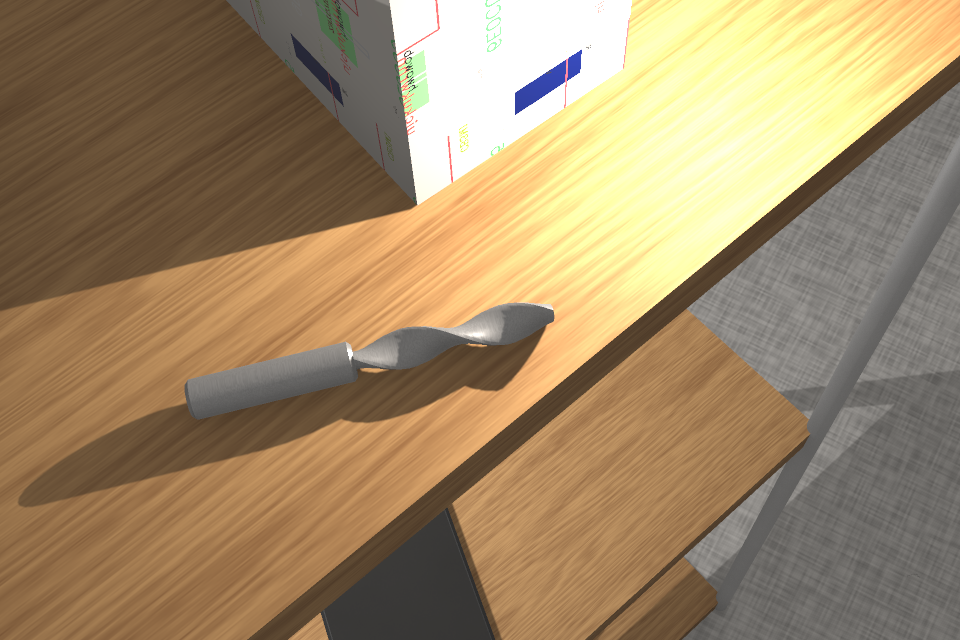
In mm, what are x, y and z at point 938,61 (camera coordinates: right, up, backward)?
(116, 65, -302)

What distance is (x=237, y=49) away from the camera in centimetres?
31.1

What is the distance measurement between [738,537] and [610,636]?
5.12 inches

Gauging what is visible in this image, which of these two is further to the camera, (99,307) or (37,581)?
(99,307)

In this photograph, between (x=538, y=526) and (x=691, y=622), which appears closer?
(x=538, y=526)

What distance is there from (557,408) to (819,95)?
0.342 ft

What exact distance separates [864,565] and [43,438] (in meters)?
0.758

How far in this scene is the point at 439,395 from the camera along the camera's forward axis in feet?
0.859

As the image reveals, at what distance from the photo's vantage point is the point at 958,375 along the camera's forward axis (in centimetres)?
96.6

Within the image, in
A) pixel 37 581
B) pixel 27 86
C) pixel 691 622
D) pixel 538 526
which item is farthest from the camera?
pixel 691 622

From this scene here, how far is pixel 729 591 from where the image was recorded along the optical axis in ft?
2.741

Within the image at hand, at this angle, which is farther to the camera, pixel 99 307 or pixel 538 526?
pixel 538 526

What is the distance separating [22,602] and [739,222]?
0.584 feet

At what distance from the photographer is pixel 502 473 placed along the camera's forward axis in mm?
586

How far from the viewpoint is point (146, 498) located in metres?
0.253

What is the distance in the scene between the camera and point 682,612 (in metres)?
0.864

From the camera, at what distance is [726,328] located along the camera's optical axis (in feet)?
3.257

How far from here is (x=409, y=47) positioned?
0.238 metres

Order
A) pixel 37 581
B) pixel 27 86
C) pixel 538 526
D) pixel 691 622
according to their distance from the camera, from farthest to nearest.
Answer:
pixel 691 622 > pixel 538 526 > pixel 27 86 > pixel 37 581

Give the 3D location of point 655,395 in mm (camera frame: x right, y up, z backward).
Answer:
(89, -38, -603)

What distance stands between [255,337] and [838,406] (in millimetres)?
363

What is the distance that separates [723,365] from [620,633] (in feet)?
1.053

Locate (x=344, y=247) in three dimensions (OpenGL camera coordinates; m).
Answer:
(-0.032, 0.017, -0.281)
